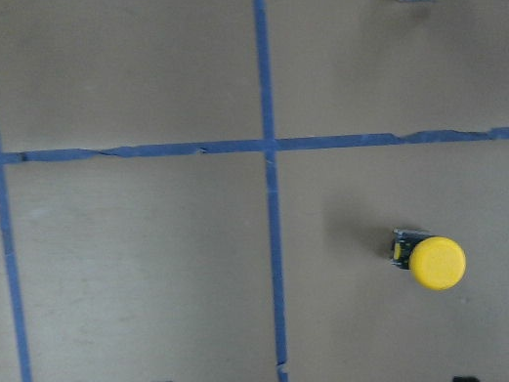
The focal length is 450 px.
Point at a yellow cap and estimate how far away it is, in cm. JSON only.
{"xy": [438, 259], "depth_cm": 31.7}
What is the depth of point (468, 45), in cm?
37.2
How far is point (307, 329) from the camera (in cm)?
41.0
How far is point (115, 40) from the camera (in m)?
0.379
